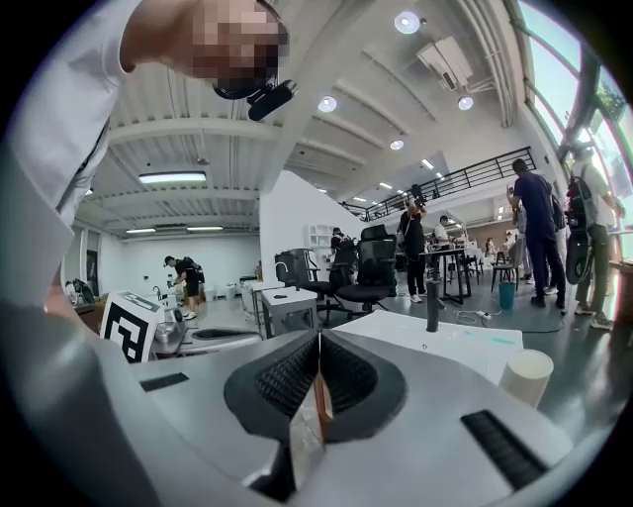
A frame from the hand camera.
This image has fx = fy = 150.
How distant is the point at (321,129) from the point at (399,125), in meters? roughly 3.282 m
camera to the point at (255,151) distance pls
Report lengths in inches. roughly 80.3 in
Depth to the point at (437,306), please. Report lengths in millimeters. roughly 430 mm
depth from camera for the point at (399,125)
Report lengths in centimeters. roughly 467.8 cm
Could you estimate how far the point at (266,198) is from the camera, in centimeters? roughly 305.8 cm
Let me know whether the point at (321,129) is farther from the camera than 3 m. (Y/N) Y
